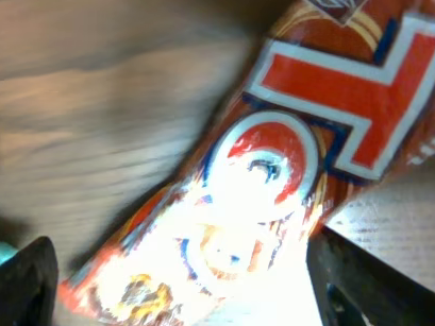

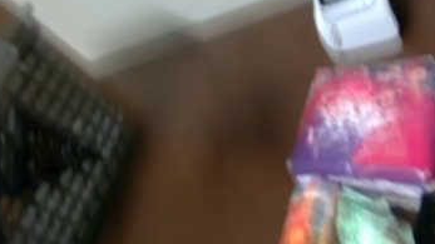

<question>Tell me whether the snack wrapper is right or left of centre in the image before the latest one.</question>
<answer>right</answer>
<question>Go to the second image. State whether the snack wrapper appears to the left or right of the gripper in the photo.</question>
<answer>right</answer>
